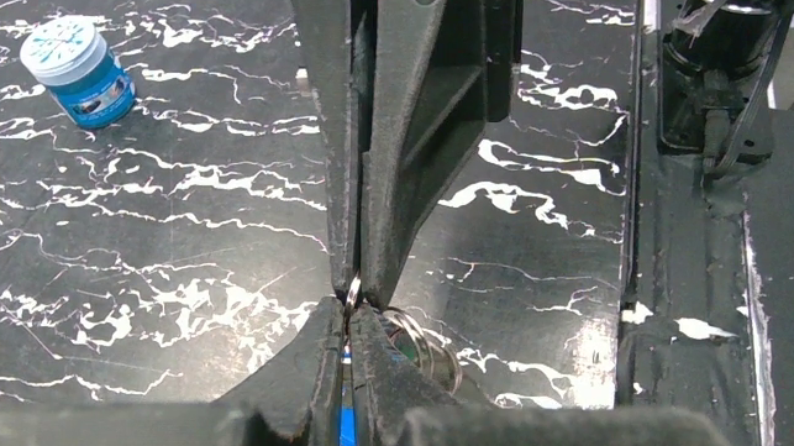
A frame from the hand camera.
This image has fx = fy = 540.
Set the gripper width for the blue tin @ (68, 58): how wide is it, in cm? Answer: 5.9 cm
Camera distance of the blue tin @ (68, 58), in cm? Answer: 42.0 cm
